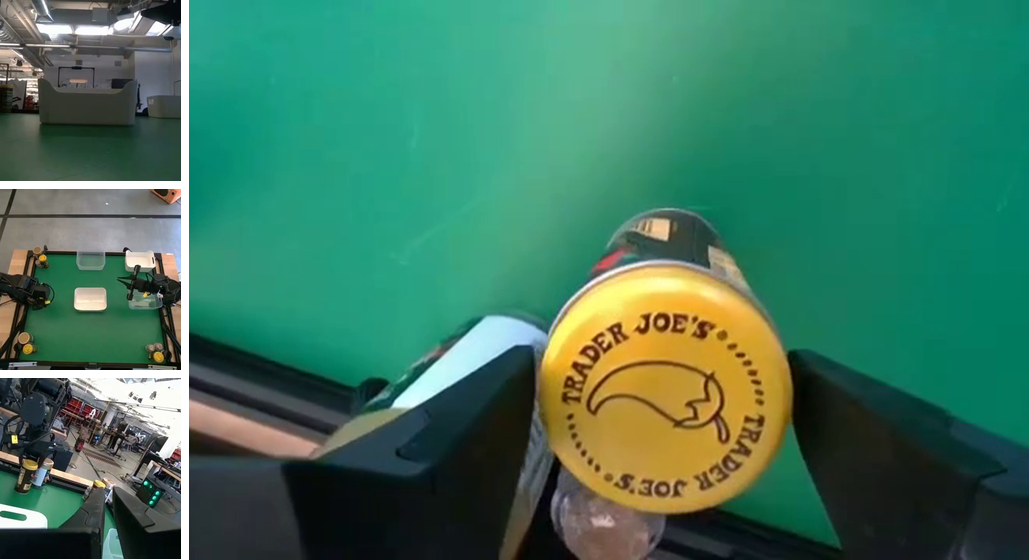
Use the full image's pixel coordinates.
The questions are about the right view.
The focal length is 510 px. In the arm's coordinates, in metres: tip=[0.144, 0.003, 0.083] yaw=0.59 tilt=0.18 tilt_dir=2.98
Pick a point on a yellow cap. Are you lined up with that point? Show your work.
Yellow cap: at (663, 406)
Spot straight below the gripper: (649, 372)
Gap right in the picture ≈ 0.003 m
Gap up in the picture ≈ 0.001 m
Picture right, in the arm's axes = (cos(yaw), sin(yaw)) = (cos(0.59), sin(0.59)) = (0.831, 0.556)
Picture up, in the arm's axes = (-sin(yaw), cos(yaw)) = (-0.556, 0.831)
Move = gap right · picture right + gap up · picture up = 0.003 · (0.831, 0.556) + 0.001 · (-0.556, 0.831) = (0.002, 0.002) m
New position = tip + move = (0.144, 0.003) + (0.002, 0.002) = (0.146, 0.005) m
Distance to move = √(0.002² + 0.002²) = 0.003 m
Lined up (within 0.02 m)? 0.003 < 0.02, so yes
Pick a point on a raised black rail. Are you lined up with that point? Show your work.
Raised black rail: at (194, 366)
Spot straight below the gripper: (649, 372)
Gap right in the picture ≈ -0.203 m
Gap up in the picture ≈ -0.041 m
Picture right, in the arm's axes = (cos(yaw), sin(yaw)) = (cos(0.59), sin(0.59)) = (0.831, 0.556)
Picture up, in the arm's axes = (-sin(yaw), cos(yaw)) = (-0.556, 0.831)
Move = gap right · picture right + gap up · picture up = -0.203 · (0.831, 0.556) + (-0.041) · (-0.556, 0.831) = (-0.146, -0.147) m
New position = tip + move = (0.144, 0.003) + (-0.146, -0.147) = (-0.002, -0.144) m
Distance to move = √((-0.146)² + (-0.147)²) = 0.207 m
Lined up (within 0.02 m)? 0.207 ≥ 0.02, so no
